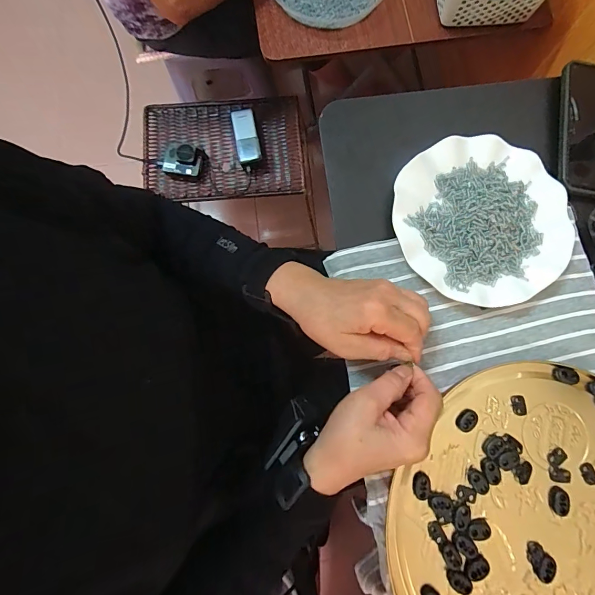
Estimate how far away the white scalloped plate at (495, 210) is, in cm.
40.0
